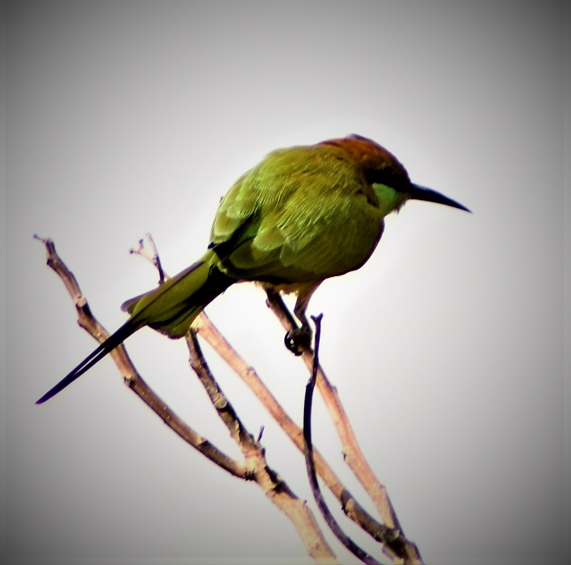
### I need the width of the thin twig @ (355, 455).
Around 0.7 cm

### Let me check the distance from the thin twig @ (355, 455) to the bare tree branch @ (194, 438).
Around 6.6 cm

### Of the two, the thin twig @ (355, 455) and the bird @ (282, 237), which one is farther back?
The bird

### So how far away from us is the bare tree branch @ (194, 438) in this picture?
Around 33.6 cm

